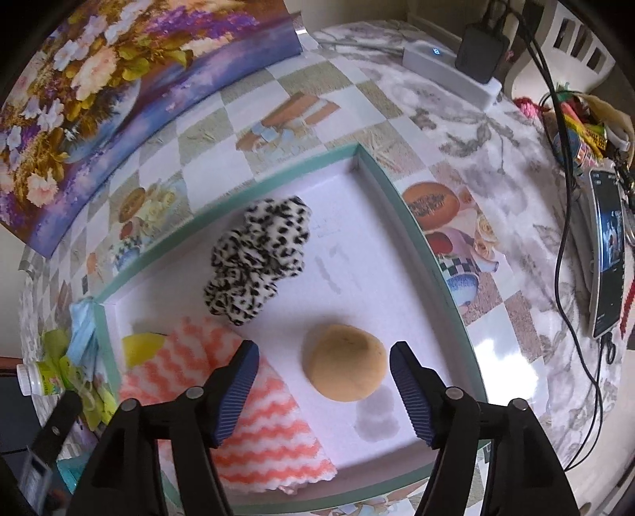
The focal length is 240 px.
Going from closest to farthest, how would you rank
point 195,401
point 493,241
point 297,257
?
point 195,401, point 297,257, point 493,241

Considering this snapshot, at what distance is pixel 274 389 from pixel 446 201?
0.599 ft

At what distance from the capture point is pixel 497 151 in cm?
16.3

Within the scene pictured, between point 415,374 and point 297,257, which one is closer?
point 415,374

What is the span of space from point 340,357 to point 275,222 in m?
0.086

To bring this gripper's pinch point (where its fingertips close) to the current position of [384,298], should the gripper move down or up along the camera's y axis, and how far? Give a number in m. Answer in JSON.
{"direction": "up", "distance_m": 0.024}

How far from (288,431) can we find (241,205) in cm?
15.8

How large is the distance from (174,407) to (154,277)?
167mm

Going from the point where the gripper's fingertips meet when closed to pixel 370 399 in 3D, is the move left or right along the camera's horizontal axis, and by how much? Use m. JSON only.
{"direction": "right", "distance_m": 0.032}

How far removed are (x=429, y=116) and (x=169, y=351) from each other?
0.946 ft

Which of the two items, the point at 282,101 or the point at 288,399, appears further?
the point at 282,101

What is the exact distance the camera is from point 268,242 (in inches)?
4.97

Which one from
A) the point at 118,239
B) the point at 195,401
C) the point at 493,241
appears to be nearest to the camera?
the point at 195,401

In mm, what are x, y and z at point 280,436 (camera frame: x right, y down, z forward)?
(-26, 100, 131)

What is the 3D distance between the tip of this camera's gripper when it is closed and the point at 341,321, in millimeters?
34

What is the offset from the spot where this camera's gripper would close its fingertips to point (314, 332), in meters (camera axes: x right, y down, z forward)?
(-0.006, -0.001, 0.032)

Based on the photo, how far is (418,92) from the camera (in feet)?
0.596

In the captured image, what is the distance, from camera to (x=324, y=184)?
0.577 feet

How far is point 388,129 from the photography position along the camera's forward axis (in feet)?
0.587

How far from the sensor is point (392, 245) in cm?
16.2

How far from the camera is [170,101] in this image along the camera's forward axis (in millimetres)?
199

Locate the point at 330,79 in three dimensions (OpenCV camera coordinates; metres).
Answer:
(0.009, -0.212, 0.194)

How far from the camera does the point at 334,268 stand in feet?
0.544

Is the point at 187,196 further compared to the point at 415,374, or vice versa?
the point at 187,196

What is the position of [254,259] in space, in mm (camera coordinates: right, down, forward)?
(-42, -12, 145)

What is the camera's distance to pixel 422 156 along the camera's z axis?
171 millimetres

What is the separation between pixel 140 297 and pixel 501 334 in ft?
1.028
